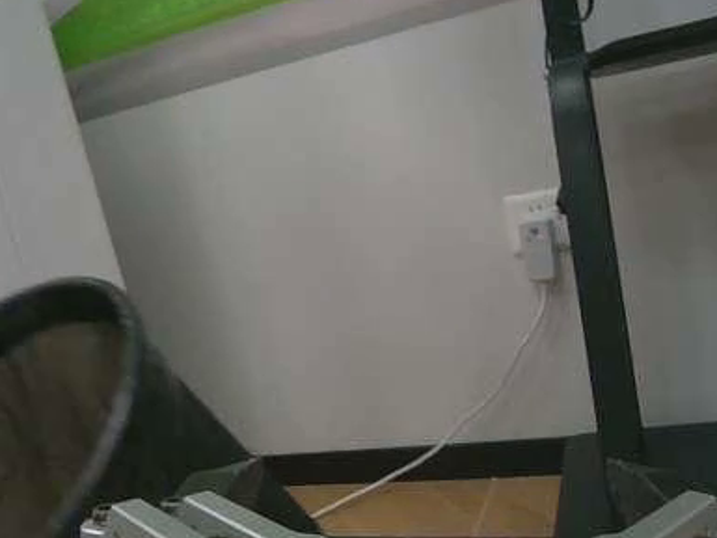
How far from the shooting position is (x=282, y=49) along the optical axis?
3.645ft

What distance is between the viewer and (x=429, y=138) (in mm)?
1060

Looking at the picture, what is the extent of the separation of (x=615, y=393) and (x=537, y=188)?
0.38 m

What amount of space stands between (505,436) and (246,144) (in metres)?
0.61

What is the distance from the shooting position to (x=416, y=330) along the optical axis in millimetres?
1135

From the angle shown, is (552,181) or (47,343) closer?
(47,343)

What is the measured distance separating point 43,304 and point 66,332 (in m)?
0.02

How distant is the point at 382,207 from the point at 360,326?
0.646 ft

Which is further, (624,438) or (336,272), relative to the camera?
(336,272)

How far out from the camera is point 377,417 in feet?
3.92

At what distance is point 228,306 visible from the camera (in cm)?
125.0

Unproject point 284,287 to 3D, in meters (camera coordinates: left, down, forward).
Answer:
(0.121, 0.032, 1.203)

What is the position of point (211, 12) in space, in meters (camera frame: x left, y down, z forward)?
(0.221, -0.388, 1.137)

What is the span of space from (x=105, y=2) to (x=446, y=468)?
92.0 cm

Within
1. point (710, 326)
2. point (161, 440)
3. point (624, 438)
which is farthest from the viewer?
point (710, 326)

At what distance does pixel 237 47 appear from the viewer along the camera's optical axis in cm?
113.6

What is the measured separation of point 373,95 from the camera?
3.530ft

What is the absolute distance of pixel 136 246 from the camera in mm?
1289

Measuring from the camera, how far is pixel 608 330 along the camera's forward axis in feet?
2.39

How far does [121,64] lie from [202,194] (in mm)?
243

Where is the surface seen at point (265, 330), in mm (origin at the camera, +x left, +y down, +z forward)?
(155, 104, 1235)

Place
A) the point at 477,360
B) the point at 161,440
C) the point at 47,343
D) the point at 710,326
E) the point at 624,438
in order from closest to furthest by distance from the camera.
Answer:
1. the point at 161,440
2. the point at 47,343
3. the point at 624,438
4. the point at 710,326
5. the point at 477,360

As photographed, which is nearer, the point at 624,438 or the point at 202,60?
the point at 624,438
